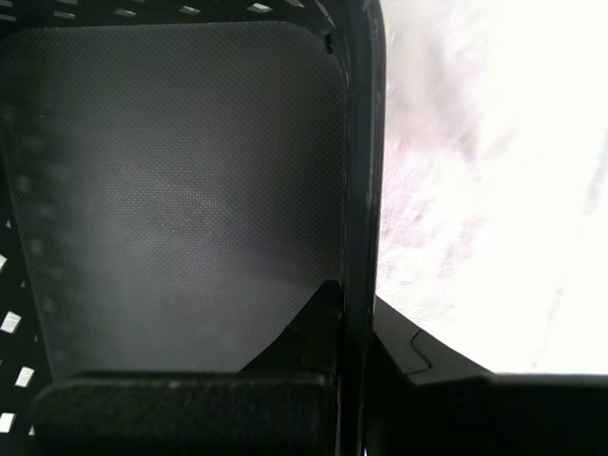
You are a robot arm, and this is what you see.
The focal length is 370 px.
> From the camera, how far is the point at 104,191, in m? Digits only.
0.160
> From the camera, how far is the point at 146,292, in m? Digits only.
0.171
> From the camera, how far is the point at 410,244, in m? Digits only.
0.171
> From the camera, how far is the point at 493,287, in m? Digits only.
0.176
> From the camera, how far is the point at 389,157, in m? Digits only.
0.163
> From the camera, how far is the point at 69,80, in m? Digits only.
0.149
